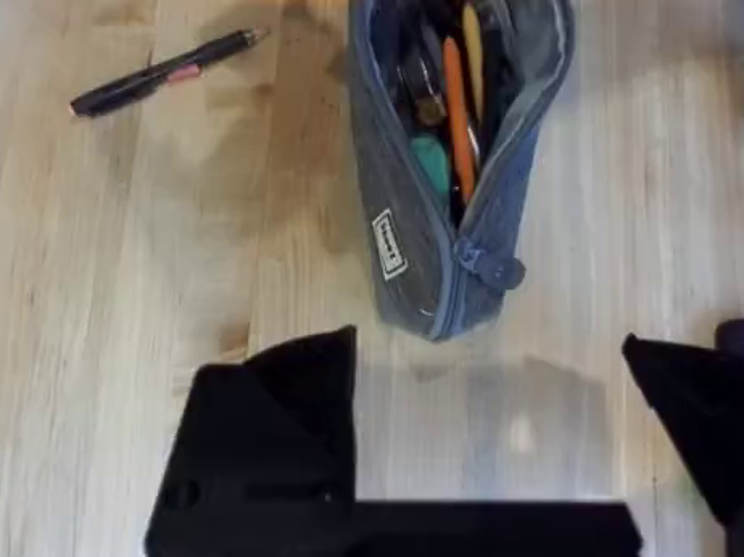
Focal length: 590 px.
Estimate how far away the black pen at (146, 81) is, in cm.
40.9
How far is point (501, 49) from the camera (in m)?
0.362
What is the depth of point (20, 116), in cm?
41.1
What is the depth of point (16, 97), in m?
0.414
